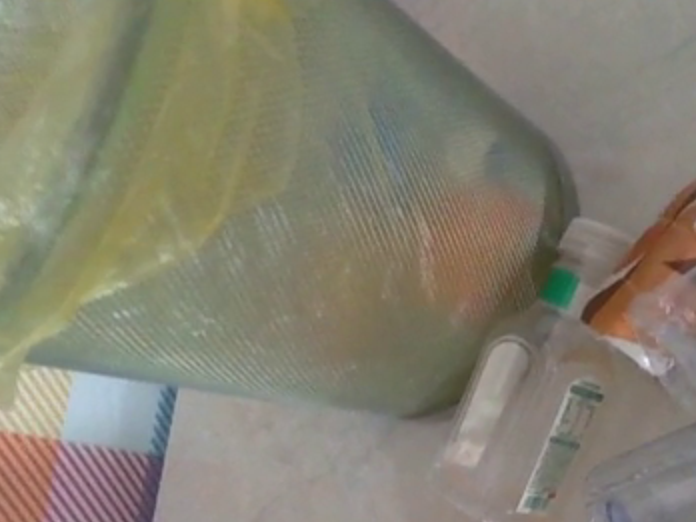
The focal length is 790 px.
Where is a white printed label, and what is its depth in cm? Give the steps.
Position in the image: (581, 403)
Opposite edges: (526, 513), (591, 382)
Apparent size = √((591 − 526)² + (513 − 382)²) = 146 px
Real size ≈ 7.4 cm
Depth = focal length × real size ÷ apparent size = 790 × 7.4 ÷ 146 = 40.0 cm
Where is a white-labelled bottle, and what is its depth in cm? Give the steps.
Position in the image: (533, 409)
Opposite edges: (476, 517), (618, 233)
Apparent size = √((618 − 476)² + (517 − 233)²) = 318 px
Real size ≈ 17.2 cm
Depth = focal length × real size ÷ apparent size = 790 × 17.2 ÷ 318 = 42.7 cm
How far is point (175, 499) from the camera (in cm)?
70.0
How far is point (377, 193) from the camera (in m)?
0.34
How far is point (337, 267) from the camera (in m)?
0.34
